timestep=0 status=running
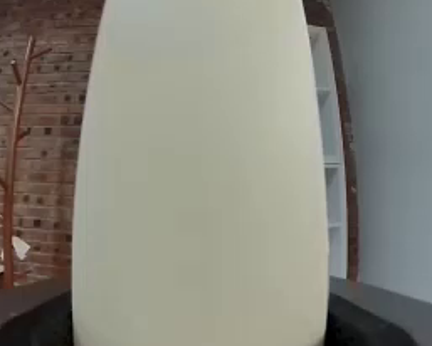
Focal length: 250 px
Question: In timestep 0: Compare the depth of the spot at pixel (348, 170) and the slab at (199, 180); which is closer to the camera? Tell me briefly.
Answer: The slab at (199, 180), I think.

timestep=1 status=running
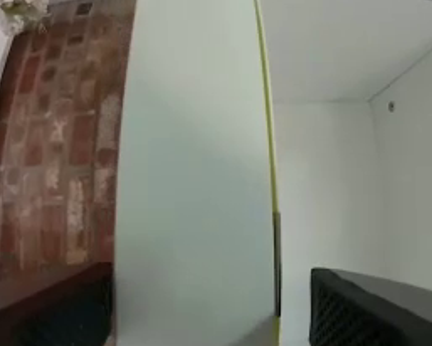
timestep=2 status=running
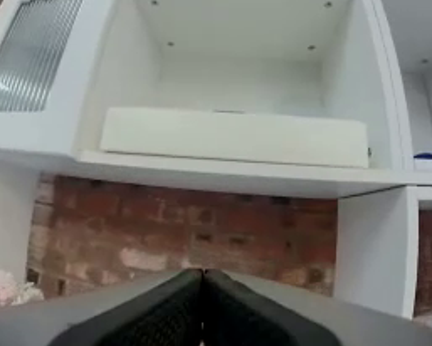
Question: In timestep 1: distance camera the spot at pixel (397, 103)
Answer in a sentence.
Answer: That's 31.4 cm.

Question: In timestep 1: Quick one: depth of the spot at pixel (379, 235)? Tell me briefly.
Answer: Estimated at 36.2 cm.

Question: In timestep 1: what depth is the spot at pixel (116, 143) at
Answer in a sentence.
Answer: It's about 47.0 cm away.

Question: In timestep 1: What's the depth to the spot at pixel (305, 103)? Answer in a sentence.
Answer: It's 39.2 cm away.

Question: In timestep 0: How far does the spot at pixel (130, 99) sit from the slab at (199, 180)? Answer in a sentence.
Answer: My estimate is 3.4 cm.

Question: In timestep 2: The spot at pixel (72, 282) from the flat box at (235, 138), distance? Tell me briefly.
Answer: Approximately 58.0 cm.

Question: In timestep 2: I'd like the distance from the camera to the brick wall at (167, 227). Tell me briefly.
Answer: Roughly 57.7 cm.

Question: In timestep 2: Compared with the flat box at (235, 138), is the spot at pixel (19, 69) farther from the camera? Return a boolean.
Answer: true

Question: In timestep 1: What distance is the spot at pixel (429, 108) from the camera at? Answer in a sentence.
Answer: The camera is 25.3 cm from the spot at pixel (429, 108).

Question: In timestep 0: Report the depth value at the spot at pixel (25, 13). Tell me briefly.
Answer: 113.8 cm or so.

